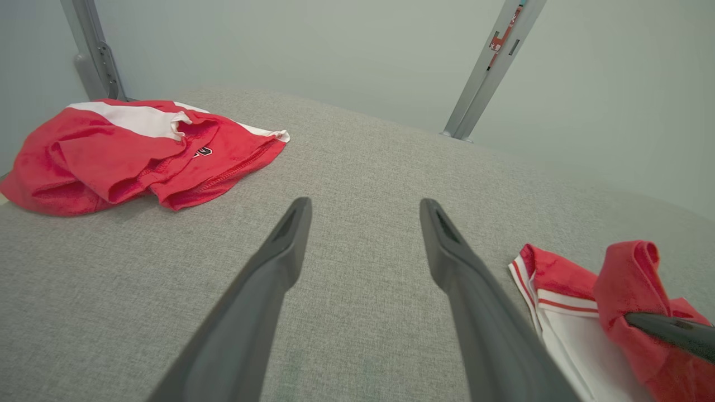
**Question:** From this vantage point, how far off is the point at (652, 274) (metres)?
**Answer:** That's 0.165 metres.

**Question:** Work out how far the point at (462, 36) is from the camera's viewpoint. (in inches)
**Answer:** Roughly 23.9 inches from the viewpoint.

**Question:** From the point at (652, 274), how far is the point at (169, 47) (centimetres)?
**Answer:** Around 98.6 centimetres, point to point.

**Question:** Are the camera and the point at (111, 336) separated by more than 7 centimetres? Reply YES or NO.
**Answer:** YES.

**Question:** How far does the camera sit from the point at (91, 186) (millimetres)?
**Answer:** 199 millimetres or so.

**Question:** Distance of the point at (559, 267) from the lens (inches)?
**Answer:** 9.3 inches or so.

